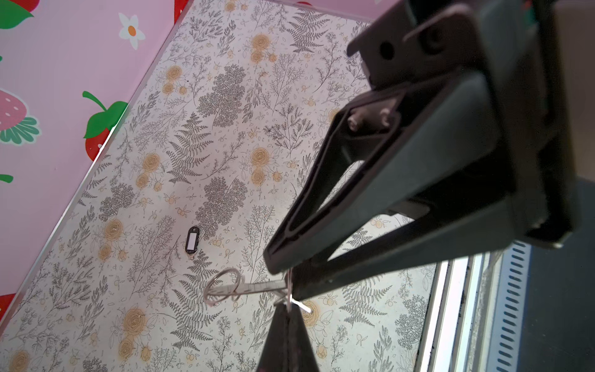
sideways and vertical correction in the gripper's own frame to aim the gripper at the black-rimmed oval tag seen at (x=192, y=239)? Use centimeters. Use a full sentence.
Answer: The alignment correction needed for the black-rimmed oval tag seen at (x=192, y=239) in the gripper's own frame is 18.0 centimeters to the left and 16.2 centimeters down.
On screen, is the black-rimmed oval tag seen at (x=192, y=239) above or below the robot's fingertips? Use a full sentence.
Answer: The black-rimmed oval tag seen at (x=192, y=239) appears above the robot's fingertips in the shot.
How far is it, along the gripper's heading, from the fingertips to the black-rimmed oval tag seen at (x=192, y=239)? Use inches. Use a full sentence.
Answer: The approach depth from the fingertips to the black-rimmed oval tag seen at (x=192, y=239) is about 10.4 inches.
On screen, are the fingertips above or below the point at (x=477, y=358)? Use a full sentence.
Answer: In the photo, the fingertips are above the point at (x=477, y=358).
